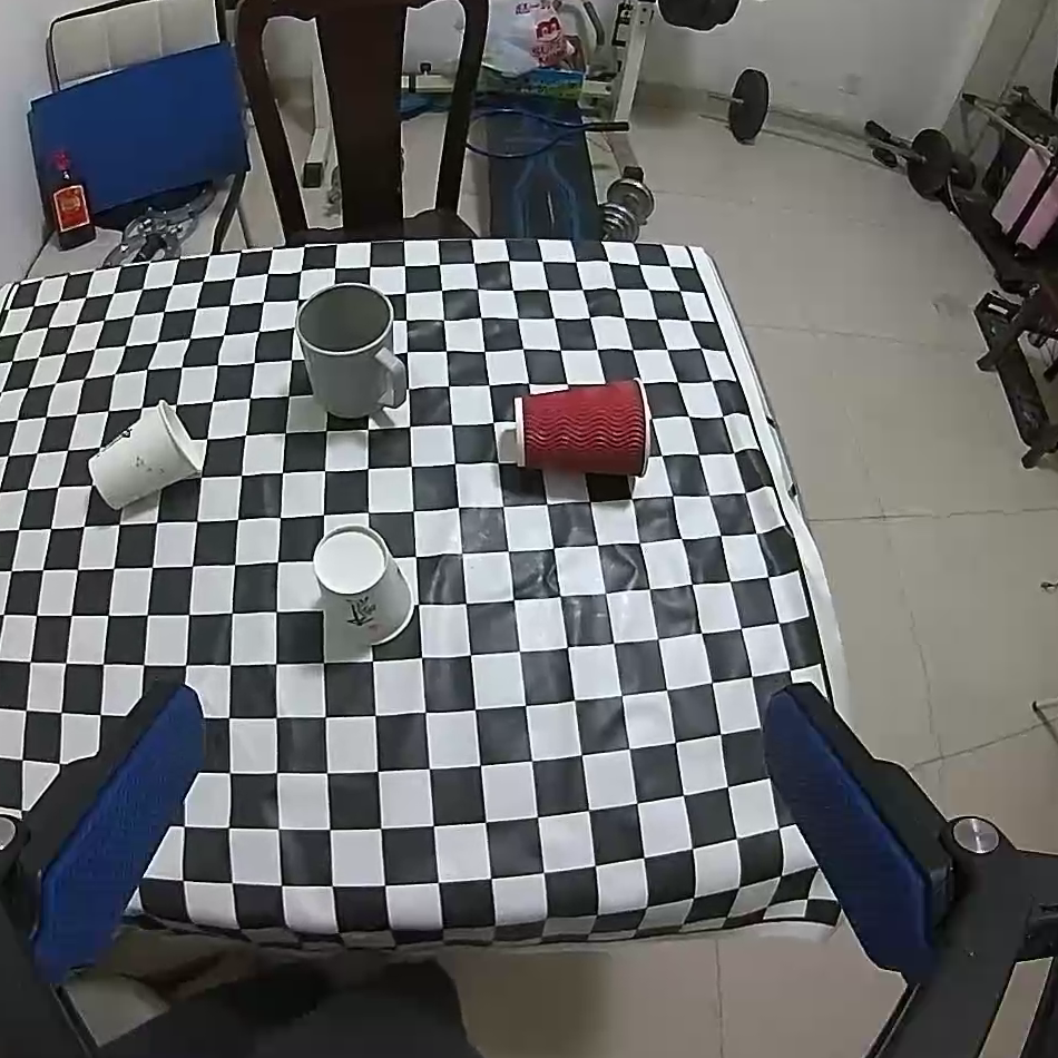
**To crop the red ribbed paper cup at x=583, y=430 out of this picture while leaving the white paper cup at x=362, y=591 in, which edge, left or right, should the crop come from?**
right

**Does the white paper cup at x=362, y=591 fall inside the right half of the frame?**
no

